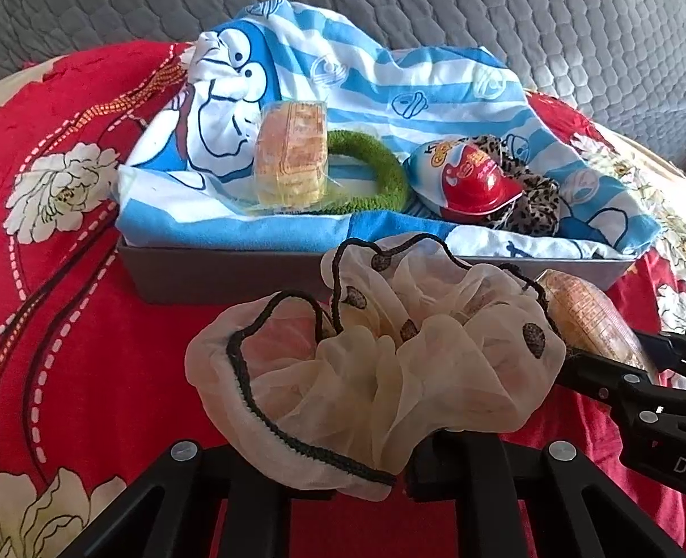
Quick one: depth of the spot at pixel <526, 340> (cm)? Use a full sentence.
Looking through the camera, the spot at pixel <526, 340> is about 8.1 centimetres away.

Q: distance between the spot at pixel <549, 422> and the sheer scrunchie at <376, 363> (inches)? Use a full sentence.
In the real scene, the spot at pixel <549, 422> and the sheer scrunchie at <376, 363> are separated by 4.7 inches, point to point.

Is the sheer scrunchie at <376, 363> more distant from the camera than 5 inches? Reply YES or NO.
NO

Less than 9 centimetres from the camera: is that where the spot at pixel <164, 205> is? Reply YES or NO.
NO

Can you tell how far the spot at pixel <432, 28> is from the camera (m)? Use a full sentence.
The spot at pixel <432, 28> sits 0.457 metres from the camera.

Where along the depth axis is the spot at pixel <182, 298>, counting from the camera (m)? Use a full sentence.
The z-distance from the camera to the spot at pixel <182, 298> is 0.149 metres.

